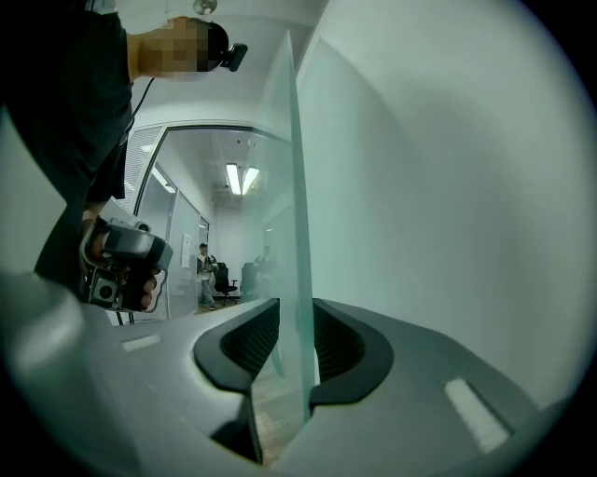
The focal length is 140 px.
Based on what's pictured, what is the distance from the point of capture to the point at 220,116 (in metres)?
0.890

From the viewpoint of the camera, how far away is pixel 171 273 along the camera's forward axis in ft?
5.033

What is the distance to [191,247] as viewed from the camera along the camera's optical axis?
2.273 m

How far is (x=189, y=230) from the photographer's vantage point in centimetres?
217.8

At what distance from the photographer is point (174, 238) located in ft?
5.449

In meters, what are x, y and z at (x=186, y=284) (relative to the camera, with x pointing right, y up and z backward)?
(-1.961, -0.833, -1.977)

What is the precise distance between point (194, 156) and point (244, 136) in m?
0.982

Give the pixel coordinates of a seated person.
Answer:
[202, 270]

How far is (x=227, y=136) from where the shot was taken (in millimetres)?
2094

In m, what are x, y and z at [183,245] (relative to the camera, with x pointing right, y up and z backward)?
(-1.927, -0.149, -1.943)

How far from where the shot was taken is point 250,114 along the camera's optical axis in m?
0.971

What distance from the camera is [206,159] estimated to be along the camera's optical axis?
2475mm
